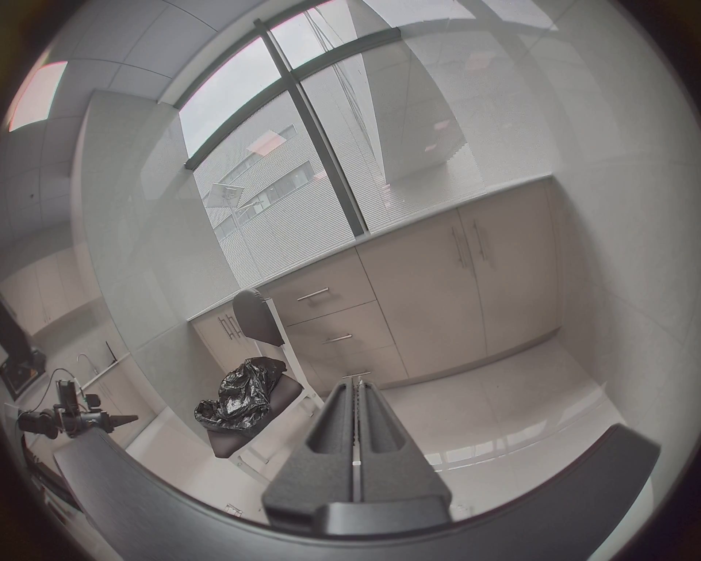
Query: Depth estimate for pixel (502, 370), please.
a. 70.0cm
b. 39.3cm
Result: a
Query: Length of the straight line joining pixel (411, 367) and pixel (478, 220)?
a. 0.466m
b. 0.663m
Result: b
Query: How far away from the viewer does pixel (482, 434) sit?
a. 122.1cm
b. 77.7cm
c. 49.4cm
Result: c
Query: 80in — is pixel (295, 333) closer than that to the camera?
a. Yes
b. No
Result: a
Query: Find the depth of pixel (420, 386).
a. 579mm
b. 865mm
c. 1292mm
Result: b
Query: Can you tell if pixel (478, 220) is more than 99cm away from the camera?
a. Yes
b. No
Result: b
